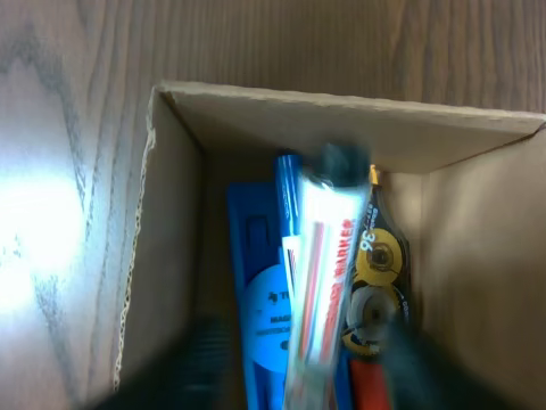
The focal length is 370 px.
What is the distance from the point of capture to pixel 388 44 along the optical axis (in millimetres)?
224

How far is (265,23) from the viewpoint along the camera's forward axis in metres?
0.222

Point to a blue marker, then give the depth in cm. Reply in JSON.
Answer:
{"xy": [289, 199], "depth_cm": 17.0}

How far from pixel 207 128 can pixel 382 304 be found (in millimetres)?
114

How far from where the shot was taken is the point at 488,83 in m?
0.225

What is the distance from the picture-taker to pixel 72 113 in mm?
214

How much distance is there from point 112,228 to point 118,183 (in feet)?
0.081

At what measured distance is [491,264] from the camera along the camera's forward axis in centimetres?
15.2

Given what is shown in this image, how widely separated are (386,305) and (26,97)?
0.732ft

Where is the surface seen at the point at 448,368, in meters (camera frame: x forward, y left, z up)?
(0.061, -0.030, -0.028)

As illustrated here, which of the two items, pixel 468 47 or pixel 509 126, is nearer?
pixel 509 126

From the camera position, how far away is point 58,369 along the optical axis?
20.4 centimetres

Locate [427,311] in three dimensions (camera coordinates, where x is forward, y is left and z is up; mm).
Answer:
(202, -87, -60)

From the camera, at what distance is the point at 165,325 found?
0.149 meters

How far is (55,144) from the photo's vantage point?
8.35 inches

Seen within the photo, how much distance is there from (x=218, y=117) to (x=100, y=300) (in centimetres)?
13.1

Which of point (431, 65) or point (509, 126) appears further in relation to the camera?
point (431, 65)

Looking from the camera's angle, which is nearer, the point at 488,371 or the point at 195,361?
the point at 195,361
